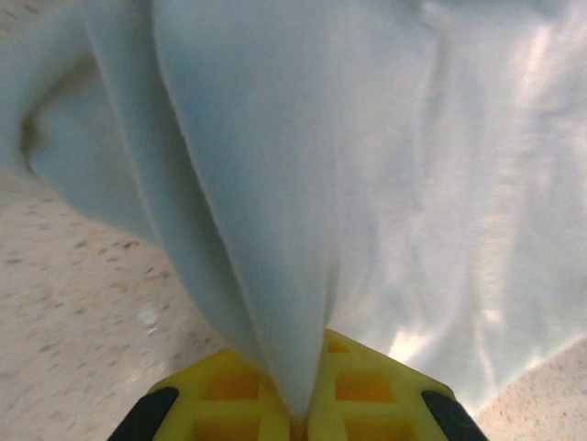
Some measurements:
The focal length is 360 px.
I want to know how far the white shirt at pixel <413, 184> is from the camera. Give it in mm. About 163 millimeters
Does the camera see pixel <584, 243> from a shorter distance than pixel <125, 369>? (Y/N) N
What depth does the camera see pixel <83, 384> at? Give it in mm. About 148 millimeters
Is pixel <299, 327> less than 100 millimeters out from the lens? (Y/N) Y
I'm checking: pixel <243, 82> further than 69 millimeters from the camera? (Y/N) Y
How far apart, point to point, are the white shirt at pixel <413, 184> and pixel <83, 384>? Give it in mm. About 167 millimeters
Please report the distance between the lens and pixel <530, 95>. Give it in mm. About 174 millimeters
